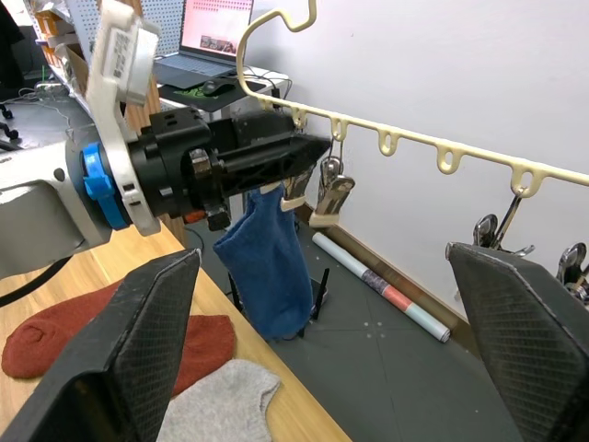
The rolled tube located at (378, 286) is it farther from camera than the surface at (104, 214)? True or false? True.
